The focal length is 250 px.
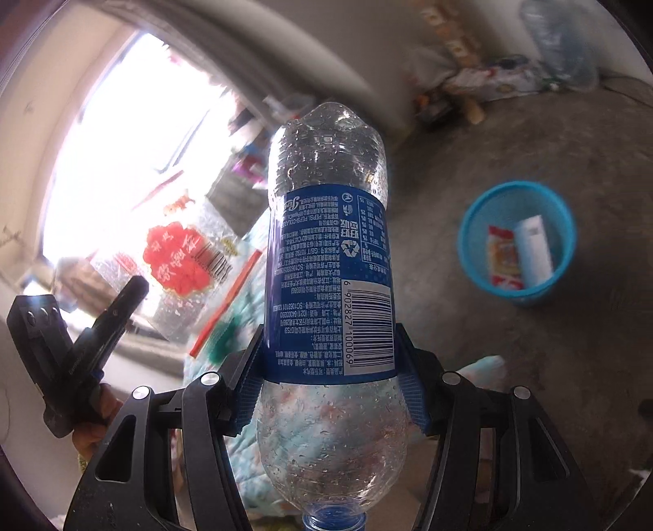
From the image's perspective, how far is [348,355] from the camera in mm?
82

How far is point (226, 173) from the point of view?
212.6 cm

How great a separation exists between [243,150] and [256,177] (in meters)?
0.163

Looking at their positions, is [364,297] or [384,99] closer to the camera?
[364,297]

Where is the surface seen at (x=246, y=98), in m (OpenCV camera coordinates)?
(-0.470, -0.923, 1.077)

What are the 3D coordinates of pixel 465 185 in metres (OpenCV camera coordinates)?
(0.465, -0.292, 0.765)

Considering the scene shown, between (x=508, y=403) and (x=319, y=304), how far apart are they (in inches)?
2.99

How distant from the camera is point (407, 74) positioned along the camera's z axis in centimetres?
96.6

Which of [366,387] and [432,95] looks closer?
[366,387]

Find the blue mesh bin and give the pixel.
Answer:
(516, 244)

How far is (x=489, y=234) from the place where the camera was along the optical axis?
1.643 feet

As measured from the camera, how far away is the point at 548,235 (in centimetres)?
39.3

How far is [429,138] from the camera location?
99.2cm

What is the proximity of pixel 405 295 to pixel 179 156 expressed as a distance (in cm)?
226.5

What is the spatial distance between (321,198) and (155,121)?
9.056 feet

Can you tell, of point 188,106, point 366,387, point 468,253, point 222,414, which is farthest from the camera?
point 188,106

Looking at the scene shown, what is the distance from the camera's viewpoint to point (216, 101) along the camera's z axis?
69.45 inches

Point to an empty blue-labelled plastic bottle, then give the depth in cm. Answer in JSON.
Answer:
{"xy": [326, 244], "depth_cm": 9.3}

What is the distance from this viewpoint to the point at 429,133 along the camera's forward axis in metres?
1.002
